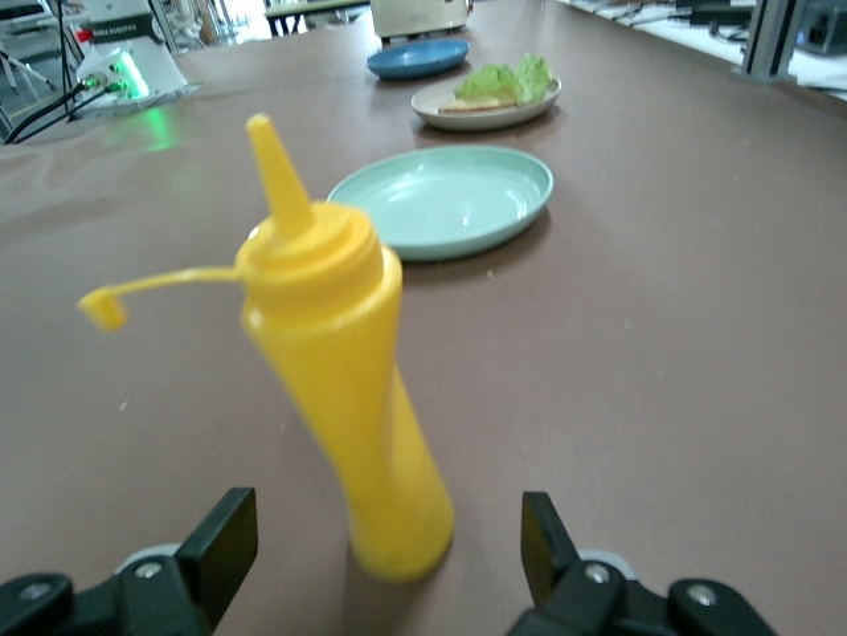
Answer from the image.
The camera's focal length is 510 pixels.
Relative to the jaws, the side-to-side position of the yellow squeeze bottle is 1.4 cm to the left.
